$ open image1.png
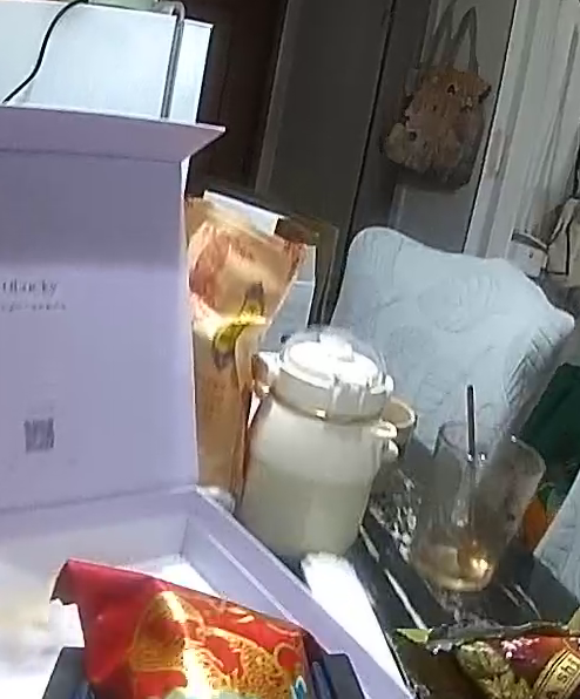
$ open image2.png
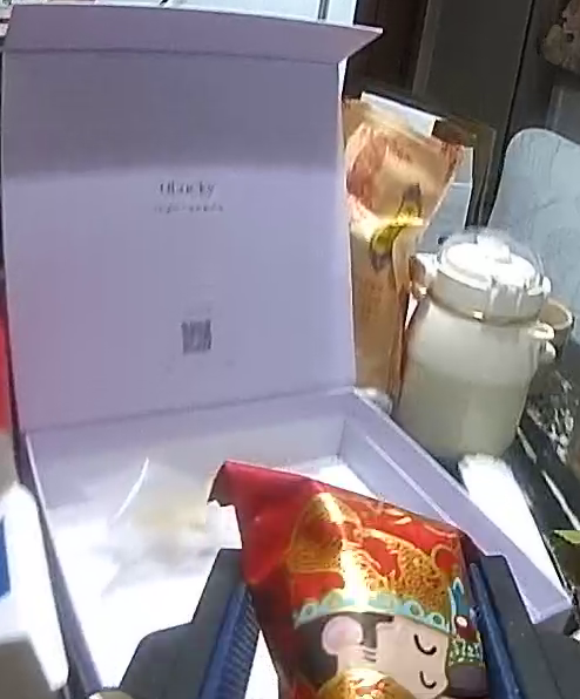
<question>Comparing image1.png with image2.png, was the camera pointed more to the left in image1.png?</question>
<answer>no</answer>
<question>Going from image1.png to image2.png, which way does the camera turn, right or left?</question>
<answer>left</answer>
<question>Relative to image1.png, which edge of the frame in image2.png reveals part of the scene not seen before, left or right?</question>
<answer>left</answer>
